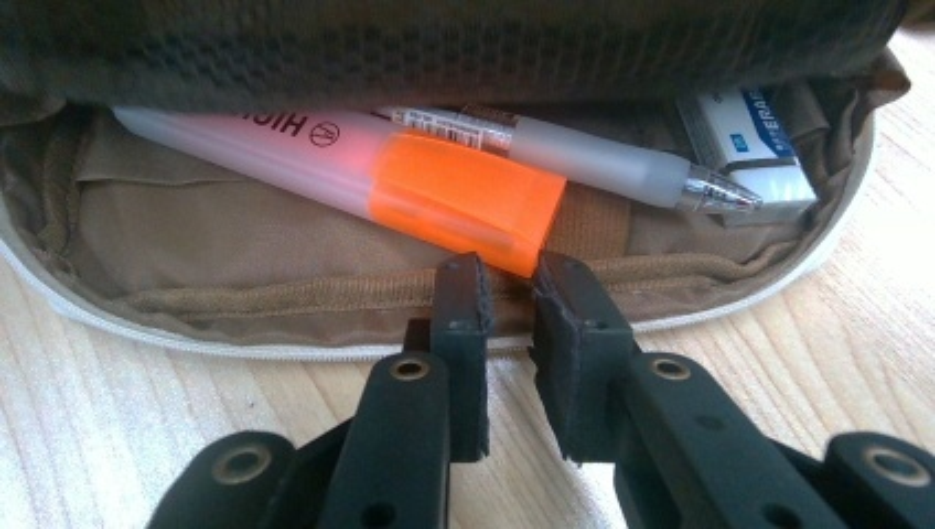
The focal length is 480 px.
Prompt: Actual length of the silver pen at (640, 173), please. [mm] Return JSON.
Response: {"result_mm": 81}

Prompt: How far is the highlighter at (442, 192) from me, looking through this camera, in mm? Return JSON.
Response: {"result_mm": 97}

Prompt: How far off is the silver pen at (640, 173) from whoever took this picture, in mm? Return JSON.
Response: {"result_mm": 97}

